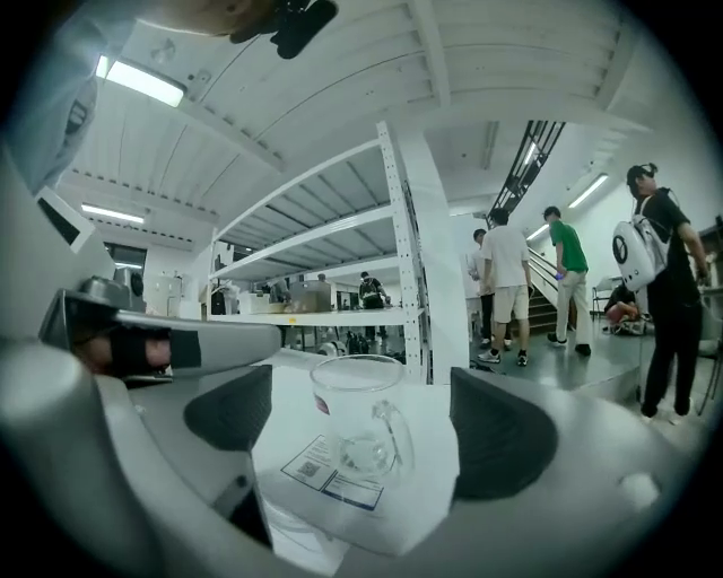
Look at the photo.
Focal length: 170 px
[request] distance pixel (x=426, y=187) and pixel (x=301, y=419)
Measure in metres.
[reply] roughly 1.259 metres
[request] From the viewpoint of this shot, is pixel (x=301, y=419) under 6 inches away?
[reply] nope
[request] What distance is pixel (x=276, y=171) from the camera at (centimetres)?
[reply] roughly 168.7 centimetres
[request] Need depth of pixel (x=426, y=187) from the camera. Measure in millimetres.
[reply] roughly 985 millimetres
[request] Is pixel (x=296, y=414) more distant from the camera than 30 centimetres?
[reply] nope
